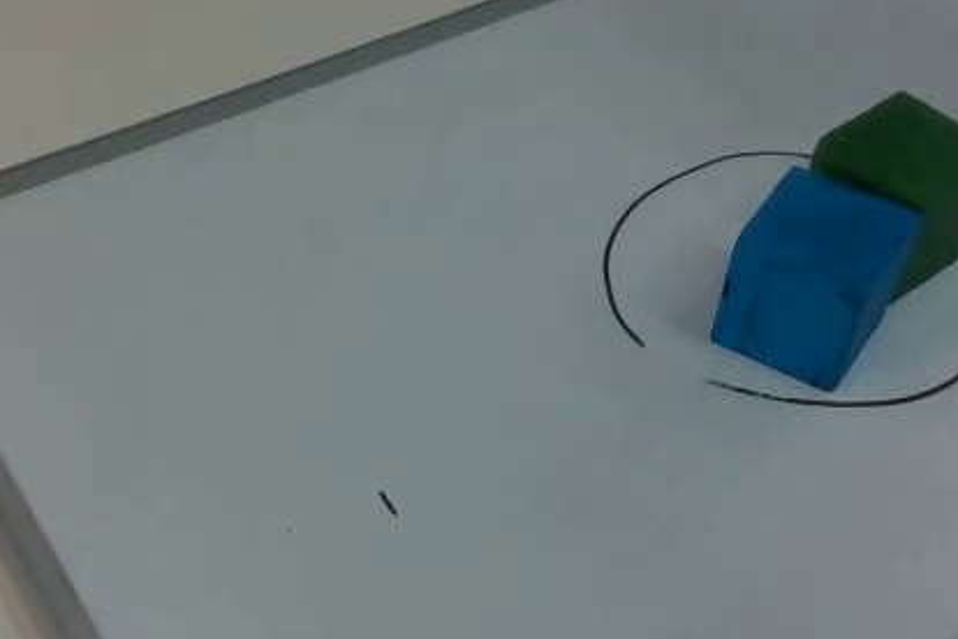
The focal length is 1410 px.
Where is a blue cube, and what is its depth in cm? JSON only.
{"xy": [820, 260], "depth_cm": 48.4}
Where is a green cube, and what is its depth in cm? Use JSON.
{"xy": [903, 151], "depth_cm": 51.7}
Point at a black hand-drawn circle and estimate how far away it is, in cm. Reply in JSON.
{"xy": [811, 401], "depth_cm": 51.3}
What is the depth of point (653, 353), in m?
0.529
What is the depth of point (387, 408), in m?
0.514
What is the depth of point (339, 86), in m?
0.640
